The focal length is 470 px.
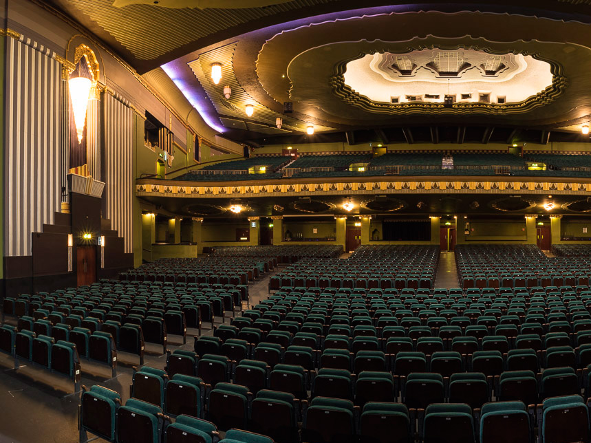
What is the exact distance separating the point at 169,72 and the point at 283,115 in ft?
17.5

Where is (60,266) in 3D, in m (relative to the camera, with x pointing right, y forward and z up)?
(-6.38, 16.85, -1.39)

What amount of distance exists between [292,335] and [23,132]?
12.3m

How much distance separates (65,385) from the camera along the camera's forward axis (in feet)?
21.4

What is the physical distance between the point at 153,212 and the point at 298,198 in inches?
258

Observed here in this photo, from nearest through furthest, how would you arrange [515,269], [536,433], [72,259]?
1. [536,433]
2. [515,269]
3. [72,259]

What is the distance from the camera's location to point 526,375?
3997 millimetres

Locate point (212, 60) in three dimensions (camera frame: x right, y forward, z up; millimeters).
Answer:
(-2572, 19326, 5827)

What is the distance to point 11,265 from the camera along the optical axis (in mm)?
15244

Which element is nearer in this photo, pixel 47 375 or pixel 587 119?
pixel 47 375

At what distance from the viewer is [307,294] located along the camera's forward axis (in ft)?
34.3

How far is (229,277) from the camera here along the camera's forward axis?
15.8 metres

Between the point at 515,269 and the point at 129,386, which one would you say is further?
the point at 515,269

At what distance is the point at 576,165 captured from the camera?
2445cm

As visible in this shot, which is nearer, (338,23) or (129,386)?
(129,386)

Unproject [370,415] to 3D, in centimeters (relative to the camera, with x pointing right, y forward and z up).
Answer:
(59, 354, -148)

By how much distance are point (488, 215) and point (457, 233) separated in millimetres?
2107

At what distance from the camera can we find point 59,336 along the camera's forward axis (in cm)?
778

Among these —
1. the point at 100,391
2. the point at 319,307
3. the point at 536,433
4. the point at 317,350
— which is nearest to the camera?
the point at 536,433

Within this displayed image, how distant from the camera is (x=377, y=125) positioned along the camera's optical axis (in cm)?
2605

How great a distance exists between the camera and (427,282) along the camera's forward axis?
1328 centimetres

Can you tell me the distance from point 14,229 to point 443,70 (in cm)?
1531

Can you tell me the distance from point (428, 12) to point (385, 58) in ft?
17.4
